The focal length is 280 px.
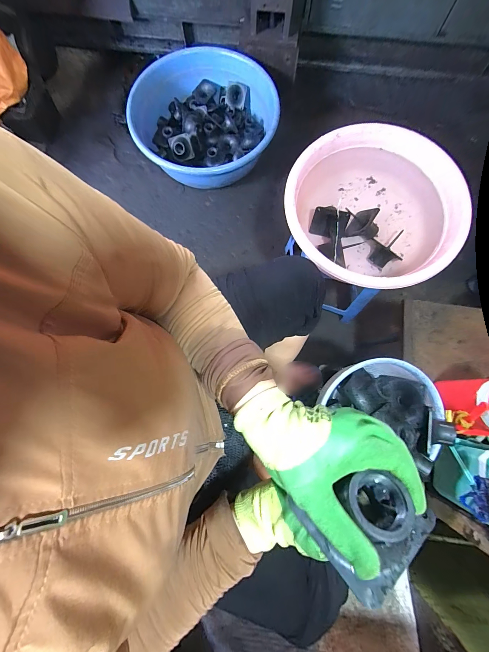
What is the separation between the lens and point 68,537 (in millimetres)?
147

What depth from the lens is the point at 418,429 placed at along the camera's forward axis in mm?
550

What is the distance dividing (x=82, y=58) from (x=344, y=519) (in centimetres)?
232.7

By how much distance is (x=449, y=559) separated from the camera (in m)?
0.771

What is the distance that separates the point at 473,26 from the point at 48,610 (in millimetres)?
2210

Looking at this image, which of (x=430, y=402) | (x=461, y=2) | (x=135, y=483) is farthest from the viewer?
(x=461, y=2)

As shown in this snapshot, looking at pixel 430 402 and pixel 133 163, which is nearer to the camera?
pixel 430 402

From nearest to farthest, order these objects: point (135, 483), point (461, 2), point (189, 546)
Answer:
1. point (135, 483)
2. point (189, 546)
3. point (461, 2)

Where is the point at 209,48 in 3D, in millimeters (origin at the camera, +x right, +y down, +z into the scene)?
(-158, -1271, 1261)

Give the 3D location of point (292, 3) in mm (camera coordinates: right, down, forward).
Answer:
(200, -1335, 1140)

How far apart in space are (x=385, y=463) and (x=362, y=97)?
1858mm

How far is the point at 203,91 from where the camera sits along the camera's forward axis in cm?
134.9

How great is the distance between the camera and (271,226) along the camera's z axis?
4.154 feet

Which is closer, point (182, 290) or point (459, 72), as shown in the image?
point (182, 290)

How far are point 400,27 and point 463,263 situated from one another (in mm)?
1157

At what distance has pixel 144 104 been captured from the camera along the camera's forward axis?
1259 millimetres

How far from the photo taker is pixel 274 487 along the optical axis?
10.67 inches

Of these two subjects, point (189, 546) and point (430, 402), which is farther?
point (430, 402)

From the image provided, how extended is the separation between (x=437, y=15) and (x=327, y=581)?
6.901 ft

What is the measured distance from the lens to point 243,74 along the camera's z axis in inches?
51.18

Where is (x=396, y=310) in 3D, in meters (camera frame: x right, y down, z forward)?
(0.564, -0.058, 1.025)

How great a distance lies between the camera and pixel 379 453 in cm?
20.7

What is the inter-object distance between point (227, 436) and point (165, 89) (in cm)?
162.3
